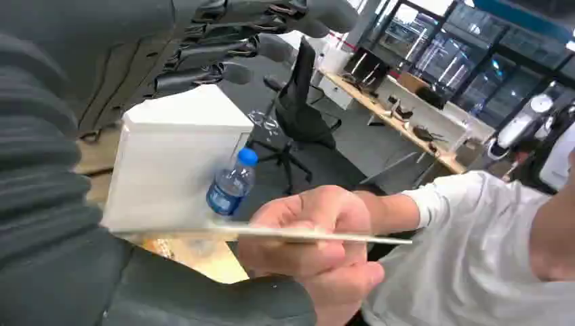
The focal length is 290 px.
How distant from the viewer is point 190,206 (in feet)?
1.757

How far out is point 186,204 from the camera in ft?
1.721
